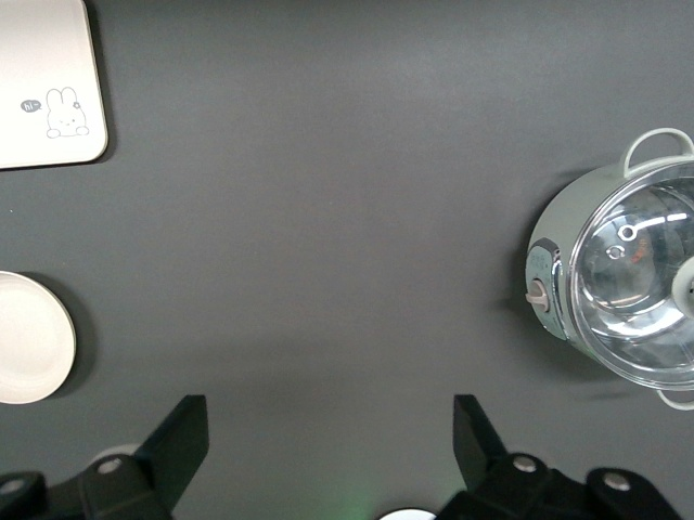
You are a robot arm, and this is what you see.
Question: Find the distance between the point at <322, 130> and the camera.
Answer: about 549 mm

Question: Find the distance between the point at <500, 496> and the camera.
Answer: about 93 mm

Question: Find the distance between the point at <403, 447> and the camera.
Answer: about 623 mm

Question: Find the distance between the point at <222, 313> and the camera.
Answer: about 600 mm

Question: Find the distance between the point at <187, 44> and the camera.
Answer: about 540 mm

